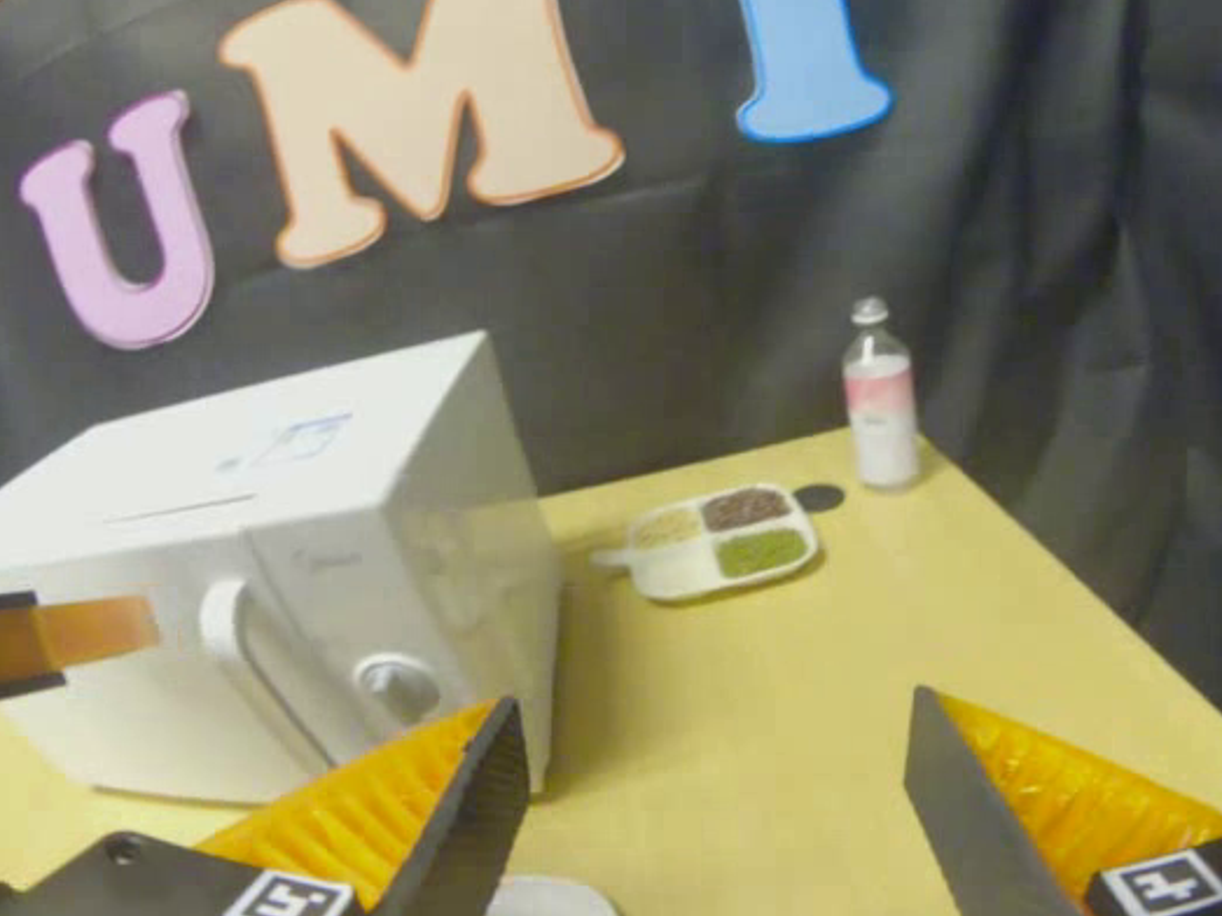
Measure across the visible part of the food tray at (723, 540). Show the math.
Real span ≈ 17.0 cm
Edge pixels: (622, 568), (812, 521)
Span in pixels = √((812 − 622)² + (568 − 521)²) = 196 px
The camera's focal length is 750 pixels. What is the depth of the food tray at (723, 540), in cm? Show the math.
Distance = focal length × real span ÷ span in pixels = 750 × 17.0 ÷ 196 = 65.1 cm
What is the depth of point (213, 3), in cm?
53.7
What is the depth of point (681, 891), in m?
0.312
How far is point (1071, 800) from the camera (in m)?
0.092
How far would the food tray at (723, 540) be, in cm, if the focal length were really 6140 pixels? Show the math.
Distance = focal length × real span ÷ span in pixels = 6140 × 17.0 ÷ 196 = 532.6 cm
